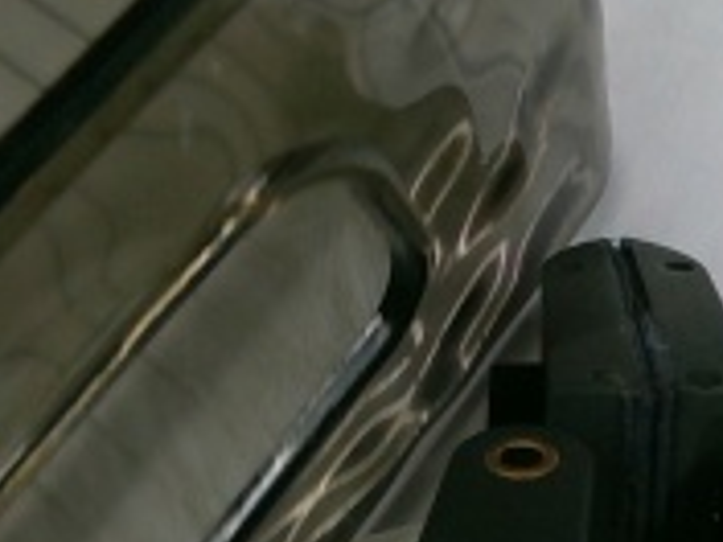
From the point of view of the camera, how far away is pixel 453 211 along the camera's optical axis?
81 mm

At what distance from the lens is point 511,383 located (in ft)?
0.267

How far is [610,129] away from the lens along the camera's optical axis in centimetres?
10.9

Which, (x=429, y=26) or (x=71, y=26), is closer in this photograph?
(x=429, y=26)

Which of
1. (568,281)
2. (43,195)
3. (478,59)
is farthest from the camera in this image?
(568,281)

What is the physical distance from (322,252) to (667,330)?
3.3 cm

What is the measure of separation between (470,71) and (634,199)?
0.055 metres

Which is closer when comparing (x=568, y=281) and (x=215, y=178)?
(x=215, y=178)

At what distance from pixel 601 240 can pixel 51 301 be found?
0.076 metres

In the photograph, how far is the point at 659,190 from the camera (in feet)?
0.379

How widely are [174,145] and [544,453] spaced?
0.120 feet

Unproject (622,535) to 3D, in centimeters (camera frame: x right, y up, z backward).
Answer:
(2.2, -2.2, -7.3)

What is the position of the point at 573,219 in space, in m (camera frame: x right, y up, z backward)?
(0.026, 0.006, -0.105)

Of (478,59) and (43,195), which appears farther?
(478,59)

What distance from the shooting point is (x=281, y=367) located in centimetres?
7.5

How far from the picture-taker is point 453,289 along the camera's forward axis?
92 millimetres

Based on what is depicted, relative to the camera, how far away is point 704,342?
7.6cm

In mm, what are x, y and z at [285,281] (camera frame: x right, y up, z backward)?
(-5, -1, -68)

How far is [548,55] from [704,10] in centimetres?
5.7

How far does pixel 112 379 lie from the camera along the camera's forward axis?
6.1 centimetres

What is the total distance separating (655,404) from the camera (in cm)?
7.1

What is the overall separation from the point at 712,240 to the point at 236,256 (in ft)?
0.240

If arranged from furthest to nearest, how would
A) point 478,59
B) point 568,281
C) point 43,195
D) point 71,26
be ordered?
point 71,26, point 568,281, point 478,59, point 43,195
